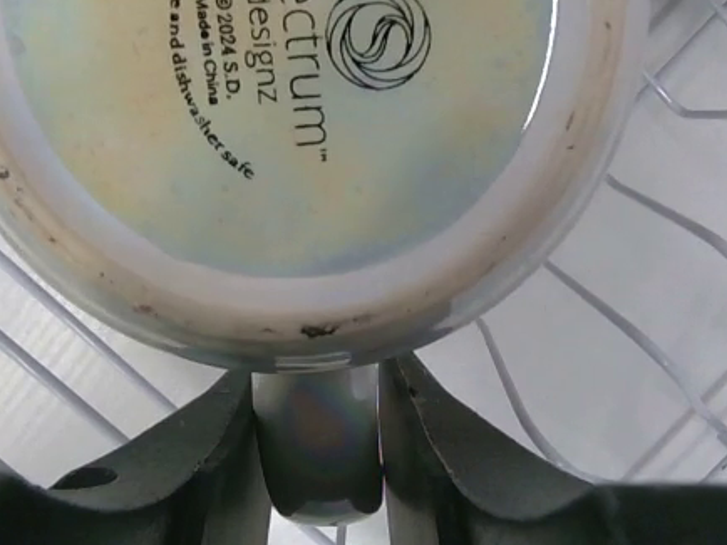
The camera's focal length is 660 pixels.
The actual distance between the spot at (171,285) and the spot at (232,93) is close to 1.0 in.
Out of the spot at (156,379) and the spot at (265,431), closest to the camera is the spot at (265,431).
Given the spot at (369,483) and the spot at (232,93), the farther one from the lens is the spot at (369,483).
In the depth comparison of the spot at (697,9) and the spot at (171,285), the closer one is the spot at (171,285).
